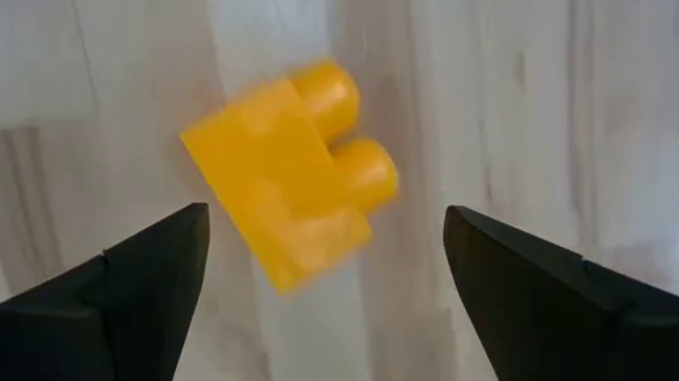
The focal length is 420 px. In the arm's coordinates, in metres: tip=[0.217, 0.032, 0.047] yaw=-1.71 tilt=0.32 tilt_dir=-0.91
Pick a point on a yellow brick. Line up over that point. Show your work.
Yellow brick: pixel (291, 171)
Where the gripper would land: (301, 196)
Error right in the picture ≈ -0.003 m
Error up in the picture ≈ 0.009 m
Picture right, in the arm's axes = (cos(yaw), sin(yaw)) = (cos(-1.71), sin(-1.71)) = (-0.139, -0.990)
Picture up, in the arm's axes = (-sin(yaw), cos(yaw)) = (0.990, -0.139)
Move = error right * picture right + error up * picture up = -0.003 * (-0.139, -0.990) + 0.009 * (0.990, -0.139) = (0.009, 0.002) m
Target = tip + move = (0.217, 0.032) + (0.009, 0.002) = (0.226, 0.034) m
Distance to move = sqrt(0.009^2 + 0.002^2) = 0.009 m
Lined up to begin with (within 0.02 m)? 0.009 < 0.02, so yes
